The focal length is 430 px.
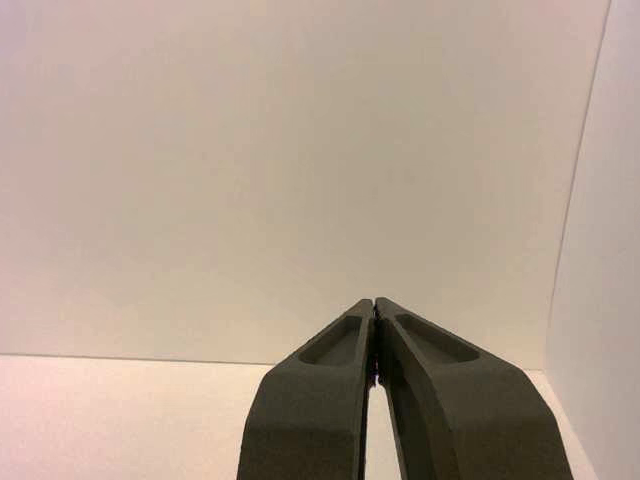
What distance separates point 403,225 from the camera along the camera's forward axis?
565 mm

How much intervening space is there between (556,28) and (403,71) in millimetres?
181

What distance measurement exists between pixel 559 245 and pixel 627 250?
0.129 meters

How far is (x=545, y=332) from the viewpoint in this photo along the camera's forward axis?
601 millimetres

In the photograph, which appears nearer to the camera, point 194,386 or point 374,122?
point 374,122

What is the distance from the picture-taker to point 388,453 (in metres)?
0.525

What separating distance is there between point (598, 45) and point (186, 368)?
0.723m

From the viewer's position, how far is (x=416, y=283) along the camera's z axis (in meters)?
0.594

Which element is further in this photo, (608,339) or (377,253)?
(377,253)

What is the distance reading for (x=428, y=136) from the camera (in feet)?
1.704

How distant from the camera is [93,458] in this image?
543 millimetres

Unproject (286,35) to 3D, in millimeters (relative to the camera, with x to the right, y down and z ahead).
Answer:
(-38, -239, 497)

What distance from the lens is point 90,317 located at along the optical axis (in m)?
0.684

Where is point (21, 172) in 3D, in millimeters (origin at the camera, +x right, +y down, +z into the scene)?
(-404, -92, 606)

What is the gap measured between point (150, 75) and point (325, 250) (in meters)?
0.311

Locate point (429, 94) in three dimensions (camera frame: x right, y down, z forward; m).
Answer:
(0.133, -0.176, 0.502)

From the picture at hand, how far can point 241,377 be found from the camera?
670 mm

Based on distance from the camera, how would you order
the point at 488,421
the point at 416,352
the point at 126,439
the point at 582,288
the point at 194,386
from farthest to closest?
the point at 194,386
the point at 126,439
the point at 582,288
the point at 416,352
the point at 488,421

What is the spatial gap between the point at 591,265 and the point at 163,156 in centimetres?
55.7

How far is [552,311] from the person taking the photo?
1.926ft

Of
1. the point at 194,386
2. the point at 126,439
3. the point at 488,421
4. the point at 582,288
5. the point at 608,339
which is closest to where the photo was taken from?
the point at 488,421

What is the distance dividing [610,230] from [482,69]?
23.7cm
